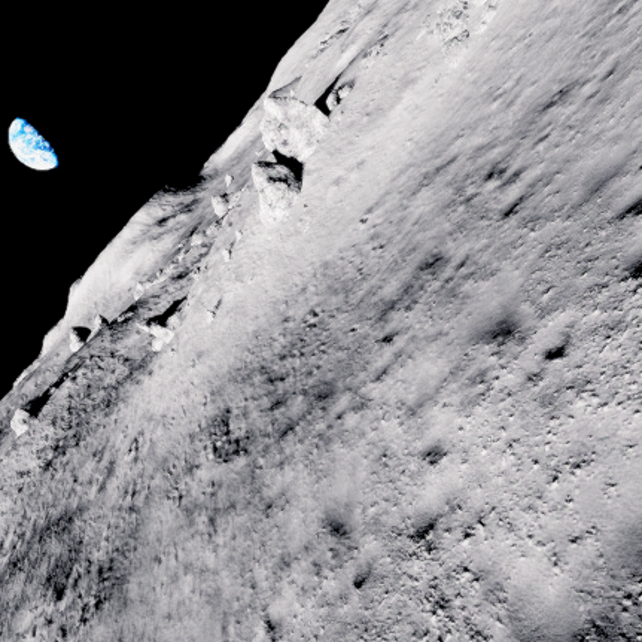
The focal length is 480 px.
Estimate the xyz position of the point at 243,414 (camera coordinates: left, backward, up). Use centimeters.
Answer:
(252, -1657, -317)

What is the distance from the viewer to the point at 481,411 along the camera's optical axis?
6.11m

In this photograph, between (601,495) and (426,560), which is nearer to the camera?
(601,495)

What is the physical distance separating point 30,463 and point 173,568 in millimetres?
43858

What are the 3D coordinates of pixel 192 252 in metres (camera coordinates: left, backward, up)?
(15.51, -61.81, 8.51)

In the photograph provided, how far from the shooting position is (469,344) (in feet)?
23.6

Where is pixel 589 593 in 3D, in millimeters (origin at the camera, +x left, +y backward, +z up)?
(-2202, -3657, -2239)

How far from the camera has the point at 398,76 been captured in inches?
804

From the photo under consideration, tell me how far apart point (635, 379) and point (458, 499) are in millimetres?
2610

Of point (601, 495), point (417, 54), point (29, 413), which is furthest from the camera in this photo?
point (29, 413)

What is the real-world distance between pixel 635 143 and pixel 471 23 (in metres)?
13.6

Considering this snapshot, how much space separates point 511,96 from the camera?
37.9 ft

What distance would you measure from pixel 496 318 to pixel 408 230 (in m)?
6.76

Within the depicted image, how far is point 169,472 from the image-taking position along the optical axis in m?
19.7

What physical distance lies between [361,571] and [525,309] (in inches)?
174

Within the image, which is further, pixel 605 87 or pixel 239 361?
pixel 239 361

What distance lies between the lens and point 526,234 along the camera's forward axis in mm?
7490

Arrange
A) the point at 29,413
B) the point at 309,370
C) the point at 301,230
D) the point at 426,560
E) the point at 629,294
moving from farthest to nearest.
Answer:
the point at 29,413
the point at 301,230
the point at 309,370
the point at 426,560
the point at 629,294

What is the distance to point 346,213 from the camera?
19418mm

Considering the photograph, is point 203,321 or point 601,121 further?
point 203,321

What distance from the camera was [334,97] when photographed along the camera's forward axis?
24.3m

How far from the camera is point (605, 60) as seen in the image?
26.8 ft

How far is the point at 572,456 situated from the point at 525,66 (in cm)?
1099
